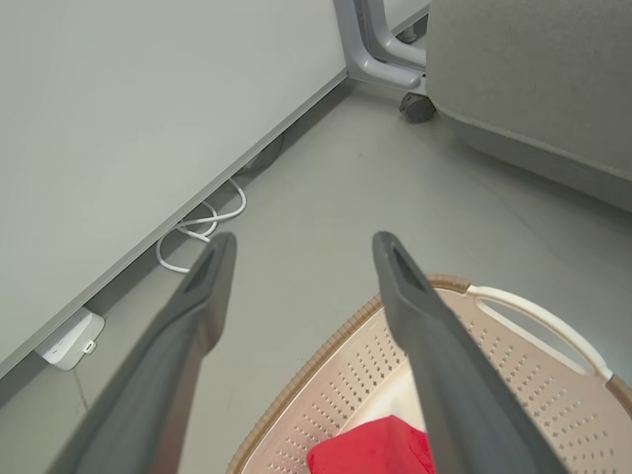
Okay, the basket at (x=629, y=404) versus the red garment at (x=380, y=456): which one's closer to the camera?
The basket is closer to the camera.

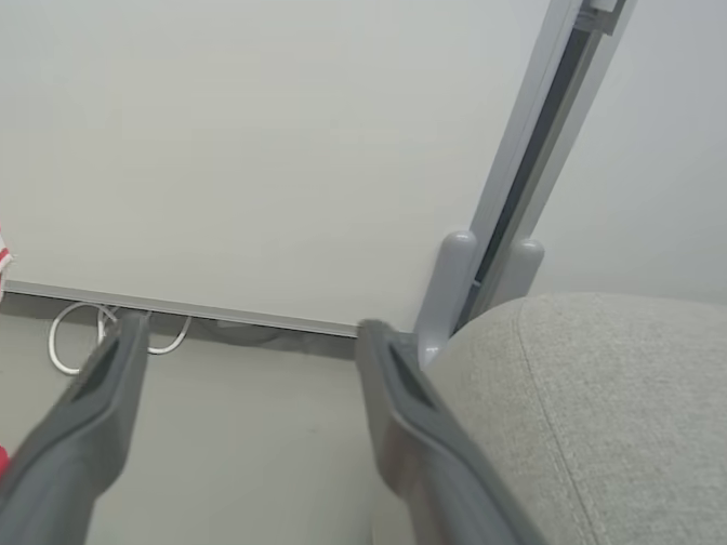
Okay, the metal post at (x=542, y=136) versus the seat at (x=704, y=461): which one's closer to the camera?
The seat is closer to the camera.

